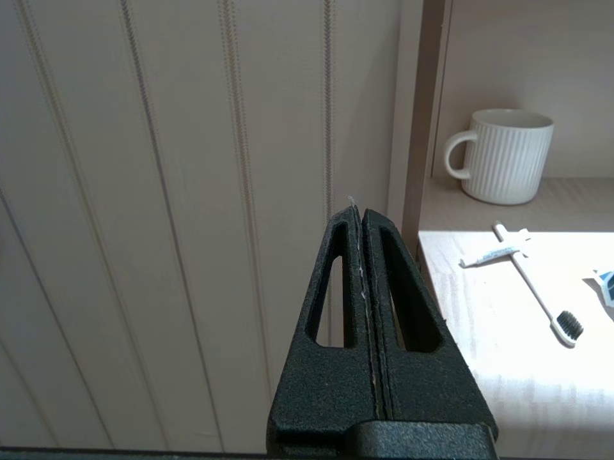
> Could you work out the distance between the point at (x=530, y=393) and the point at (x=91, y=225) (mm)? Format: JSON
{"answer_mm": 587}
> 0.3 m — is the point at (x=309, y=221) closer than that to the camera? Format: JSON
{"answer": false}
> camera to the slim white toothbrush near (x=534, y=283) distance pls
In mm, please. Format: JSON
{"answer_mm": 347}
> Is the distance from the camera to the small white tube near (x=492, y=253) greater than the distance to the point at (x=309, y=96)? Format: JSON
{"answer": false}
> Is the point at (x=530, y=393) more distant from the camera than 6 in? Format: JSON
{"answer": true}
